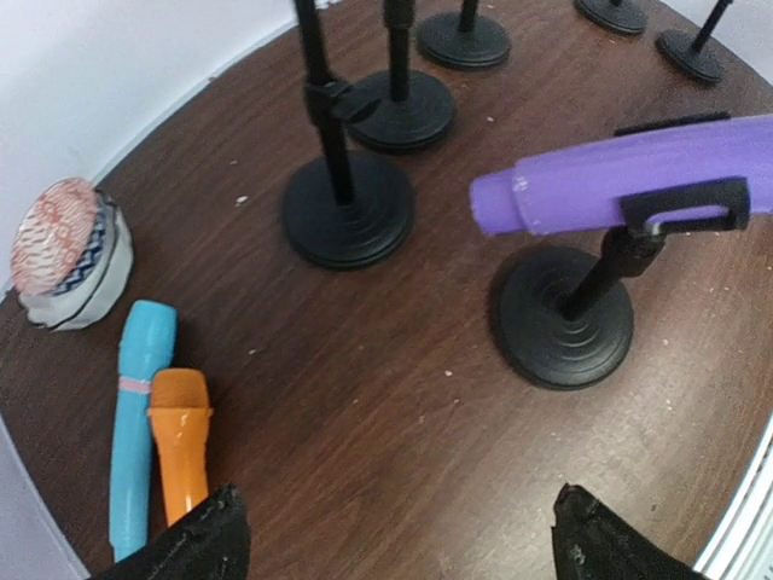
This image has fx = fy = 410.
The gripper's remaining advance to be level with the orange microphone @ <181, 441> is 12 centimeters.
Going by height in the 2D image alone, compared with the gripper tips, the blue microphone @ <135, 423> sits higher.
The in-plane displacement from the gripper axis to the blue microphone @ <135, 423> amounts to 20 centimeters left and 10 centimeters down.
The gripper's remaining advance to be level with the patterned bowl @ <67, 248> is 22 centimeters.
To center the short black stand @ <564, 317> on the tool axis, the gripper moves 12 centimeters right and 4 centimeters down.
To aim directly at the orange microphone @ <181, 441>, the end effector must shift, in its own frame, down.
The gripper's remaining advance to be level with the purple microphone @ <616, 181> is 6 centimeters.
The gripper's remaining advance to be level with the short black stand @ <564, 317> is 20 centimeters.
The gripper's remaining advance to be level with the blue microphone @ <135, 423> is 13 centimeters.
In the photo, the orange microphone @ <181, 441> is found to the left of the gripper.
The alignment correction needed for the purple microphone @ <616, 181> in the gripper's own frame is 7 centimeters right and 7 centimeters up.
